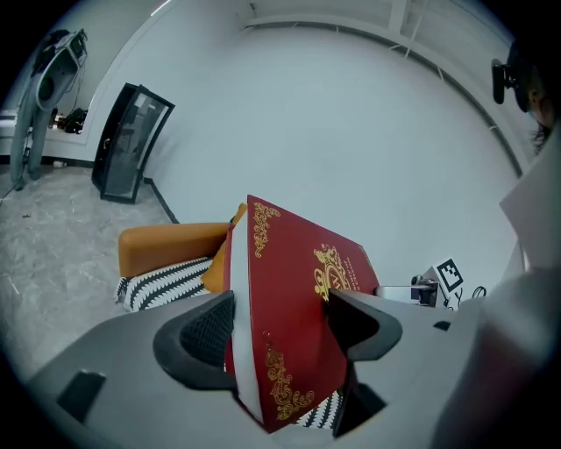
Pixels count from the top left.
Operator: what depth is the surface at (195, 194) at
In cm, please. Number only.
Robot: 106.0
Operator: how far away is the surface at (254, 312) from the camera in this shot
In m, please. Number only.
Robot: 0.058
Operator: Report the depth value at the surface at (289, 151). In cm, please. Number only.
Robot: 78.4
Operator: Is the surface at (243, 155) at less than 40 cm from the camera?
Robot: No.
